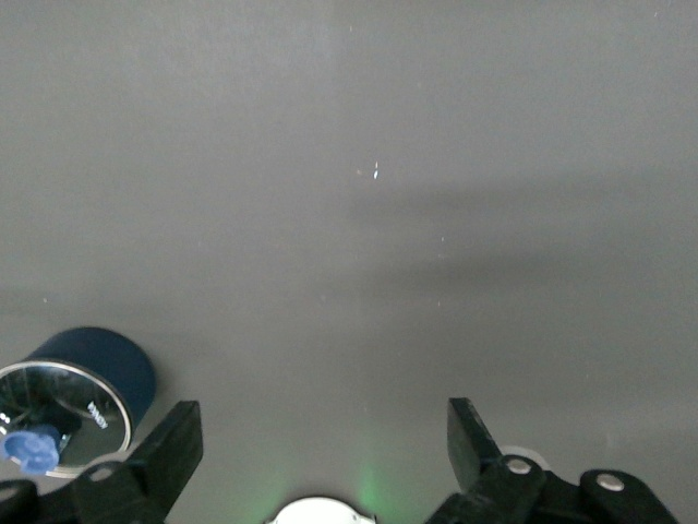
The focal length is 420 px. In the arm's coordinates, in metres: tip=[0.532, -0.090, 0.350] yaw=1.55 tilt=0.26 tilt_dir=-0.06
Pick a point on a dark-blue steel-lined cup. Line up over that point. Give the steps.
Dark-blue steel-lined cup: at (82, 382)
Where the gripper would land: (345, 218)
Offset right in the picture: about -0.303 m
Offset up in the picture: about -0.164 m
Picture right, in the arm's axes = (cos(yaw), sin(yaw)) = (cos(1.55), sin(1.55)) = (0.021, 1.000)
Picture up, in the arm's axes = (-sin(yaw), cos(yaw)) = (-1.000, 0.021)
Move = offset right * picture right + offset up * picture up = -0.303 * (0.021, 1.000) + (-0.164) * (-1.000, 0.021) = (0.158, -0.306) m
Target = tip + move = (0.532, -0.090) + (0.158, -0.306) = (0.690, -0.396) m
Length of the move = sqrt(0.158^2 + (-0.306)^2) = 0.344 m
Lined up before the move (within 0.02 m)? 0.344 >= 0.02, so no
